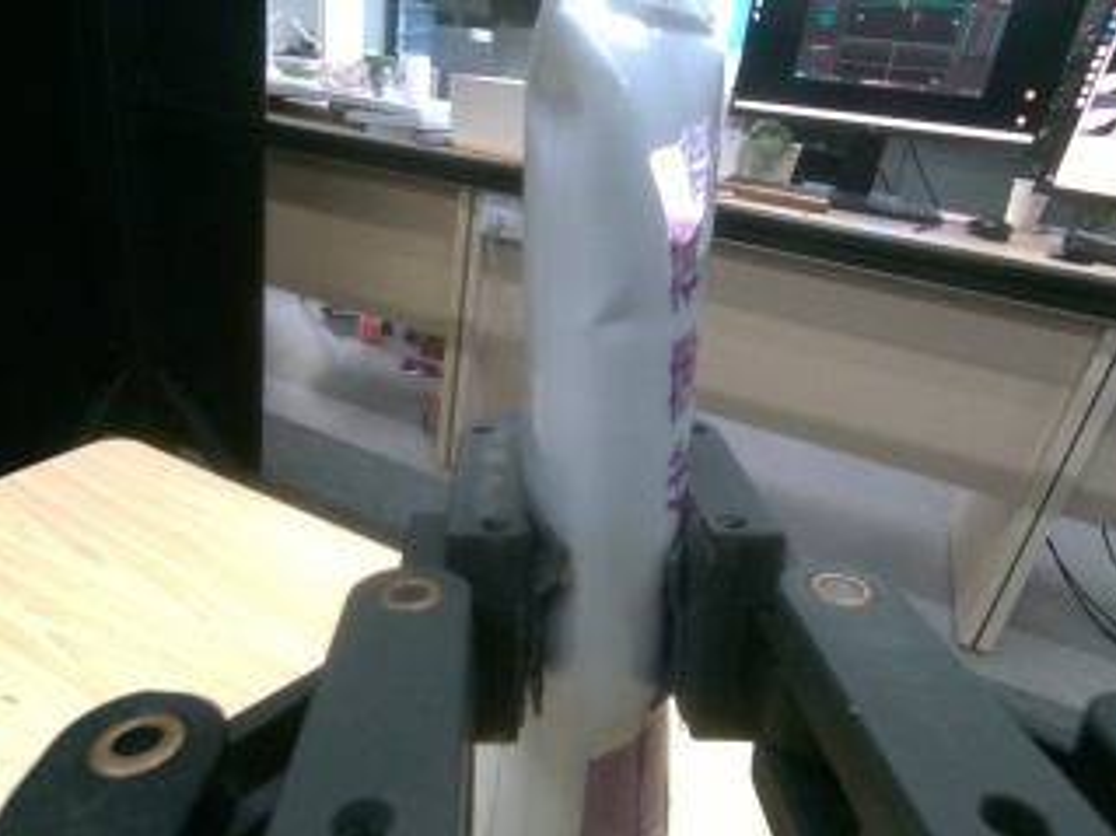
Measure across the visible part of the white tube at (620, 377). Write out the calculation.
True size ≈ 1.7 cm
Opposite edges: (526, 377), (694, 377)
Size in pixels = 694 - 526 = 168 px
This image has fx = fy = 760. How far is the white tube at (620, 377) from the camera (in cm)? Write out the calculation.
Depth = focal length * true size / size in pixels = 760 * 1.7 / 168 = 7.7 cm
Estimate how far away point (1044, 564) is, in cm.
171.0
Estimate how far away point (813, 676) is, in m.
0.063
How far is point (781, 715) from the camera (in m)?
0.071
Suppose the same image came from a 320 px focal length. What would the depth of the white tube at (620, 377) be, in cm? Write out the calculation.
Depth = focal length * true size / size in pixels = 320 * 1.7 / 168 = 3.2 cm
